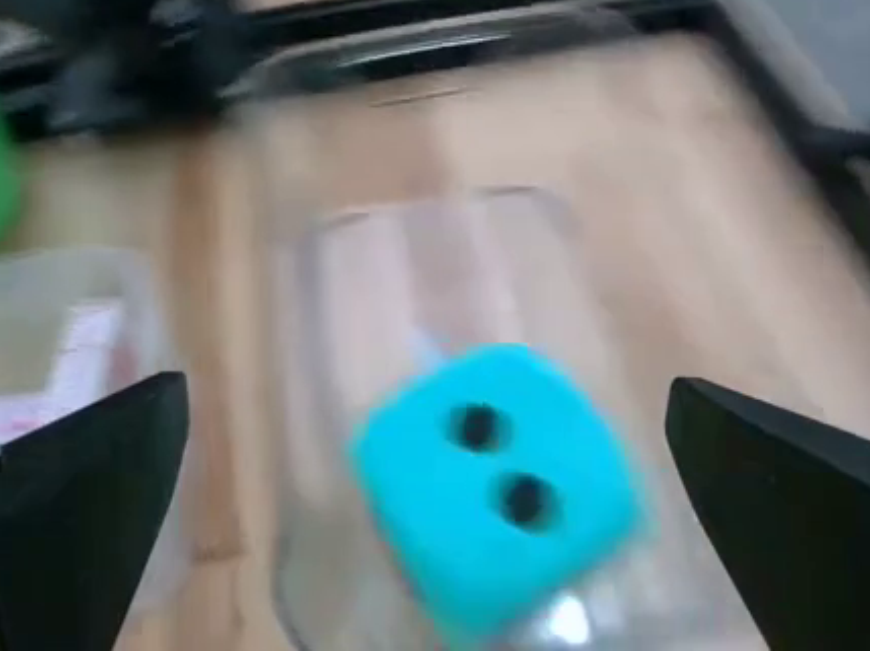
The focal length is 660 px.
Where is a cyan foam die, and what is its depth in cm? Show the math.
Pixel: (487, 459)
Endpoints: (426, 375), (561, 588)
Size in pixels = √((561 - 426)² + (588 - 375)²) = 252 px
Real size ≈ 7.8 cm
Distance = focal length × real size / size in pixels = 660 × 7.8 / 252 = 20.4 cm
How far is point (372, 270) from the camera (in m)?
0.36
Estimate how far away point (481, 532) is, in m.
0.20
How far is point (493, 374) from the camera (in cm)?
22.9
